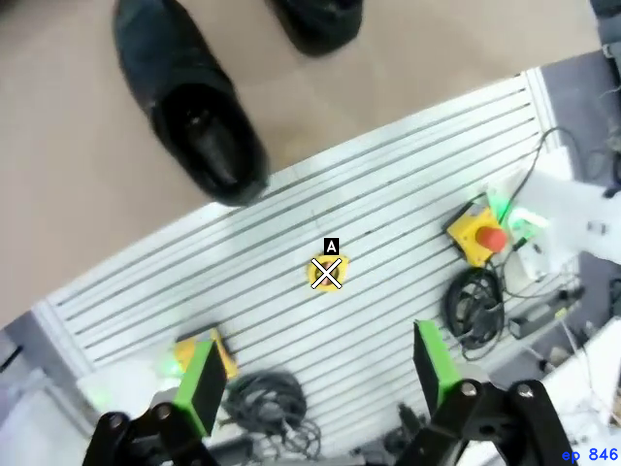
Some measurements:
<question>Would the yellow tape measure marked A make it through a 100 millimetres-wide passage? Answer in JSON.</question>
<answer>{"answer": true}</answer>
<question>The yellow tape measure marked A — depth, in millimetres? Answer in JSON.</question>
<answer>{"answer_mm": 540}</answer>
